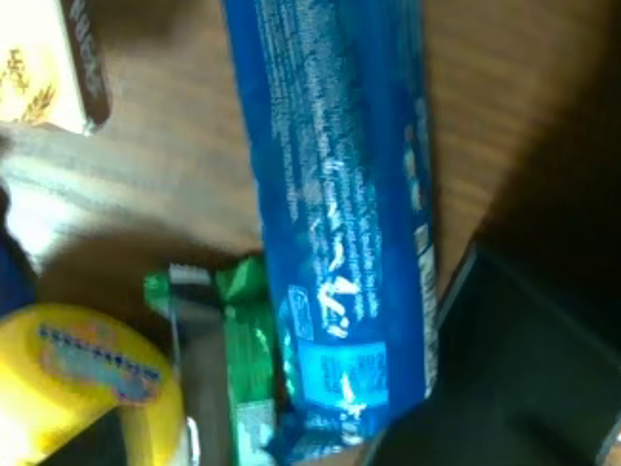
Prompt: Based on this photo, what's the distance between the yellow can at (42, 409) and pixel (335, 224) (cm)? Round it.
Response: Looks like 8 centimeters.

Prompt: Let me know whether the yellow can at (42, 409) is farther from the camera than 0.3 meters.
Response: No.

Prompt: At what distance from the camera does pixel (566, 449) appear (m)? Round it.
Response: Estimated at 0.08 meters.

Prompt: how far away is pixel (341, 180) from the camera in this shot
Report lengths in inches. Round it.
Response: Depth: 5 inches.

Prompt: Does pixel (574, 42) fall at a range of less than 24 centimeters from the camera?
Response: Yes.

